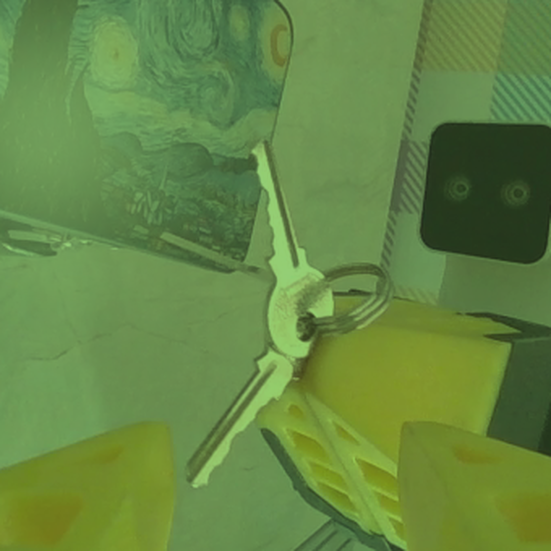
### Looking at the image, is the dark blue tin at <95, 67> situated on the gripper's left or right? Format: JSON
{"answer": "left"}

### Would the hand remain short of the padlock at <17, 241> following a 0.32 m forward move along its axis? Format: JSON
{"answer": false}

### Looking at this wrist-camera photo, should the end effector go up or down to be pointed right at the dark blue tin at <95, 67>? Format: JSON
{"answer": "up"}

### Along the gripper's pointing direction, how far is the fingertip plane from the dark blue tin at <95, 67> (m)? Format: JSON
{"answer_m": 0.134}

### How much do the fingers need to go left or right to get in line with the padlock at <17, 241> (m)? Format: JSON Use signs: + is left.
{"left_m": 0.101}

